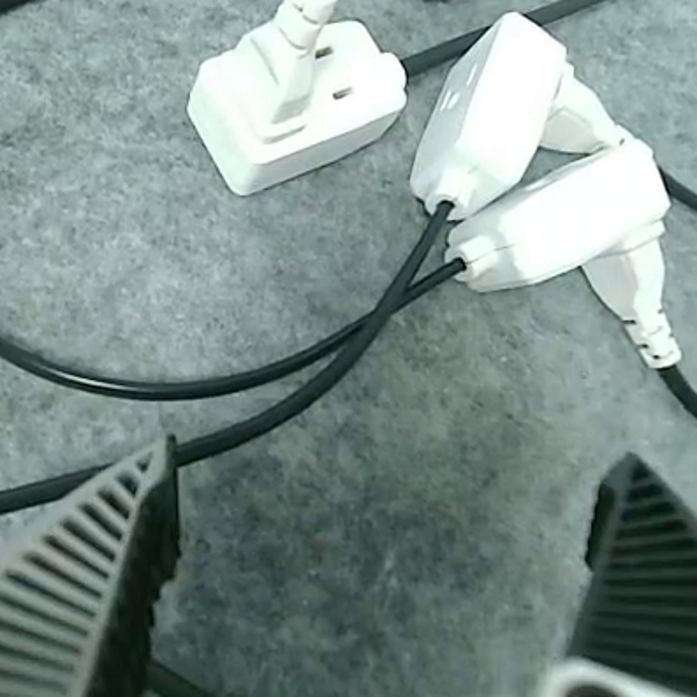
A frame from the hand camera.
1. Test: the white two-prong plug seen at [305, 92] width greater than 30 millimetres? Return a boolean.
True
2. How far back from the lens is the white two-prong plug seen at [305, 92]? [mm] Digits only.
175
